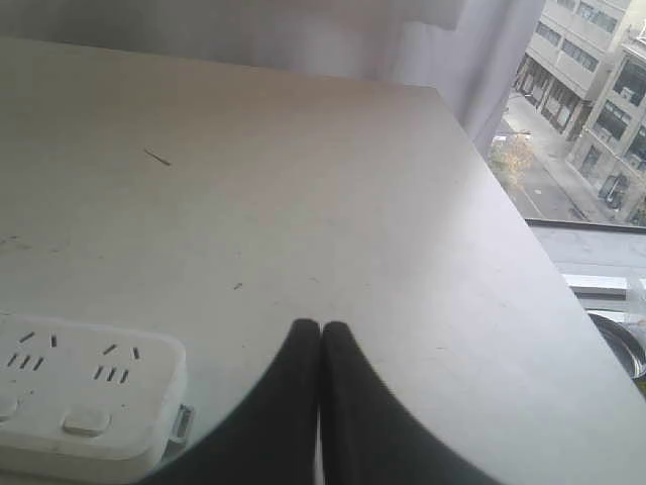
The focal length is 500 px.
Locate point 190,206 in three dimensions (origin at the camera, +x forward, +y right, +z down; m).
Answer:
(0.413, -0.109, -0.010)

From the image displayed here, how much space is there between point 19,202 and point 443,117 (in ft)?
1.545

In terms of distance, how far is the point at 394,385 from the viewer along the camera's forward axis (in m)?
0.289

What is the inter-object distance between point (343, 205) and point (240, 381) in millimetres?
200

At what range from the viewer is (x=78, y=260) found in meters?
0.345

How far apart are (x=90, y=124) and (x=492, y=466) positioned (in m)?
0.465

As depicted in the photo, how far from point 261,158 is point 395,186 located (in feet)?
0.441

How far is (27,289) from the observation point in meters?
0.319

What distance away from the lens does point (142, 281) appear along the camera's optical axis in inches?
13.22

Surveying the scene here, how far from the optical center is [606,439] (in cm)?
27.5

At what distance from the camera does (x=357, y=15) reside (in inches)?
28.94

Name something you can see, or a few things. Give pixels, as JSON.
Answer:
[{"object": "power strip", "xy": [87, 400]}]

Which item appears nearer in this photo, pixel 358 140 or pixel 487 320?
pixel 487 320

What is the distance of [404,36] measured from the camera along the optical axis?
2.512 ft

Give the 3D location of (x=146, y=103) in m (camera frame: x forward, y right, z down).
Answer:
(0.567, -0.199, -0.131)

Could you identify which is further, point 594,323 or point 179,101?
point 179,101

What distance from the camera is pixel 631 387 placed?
308 mm

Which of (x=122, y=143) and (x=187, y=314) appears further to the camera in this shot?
(x=122, y=143)
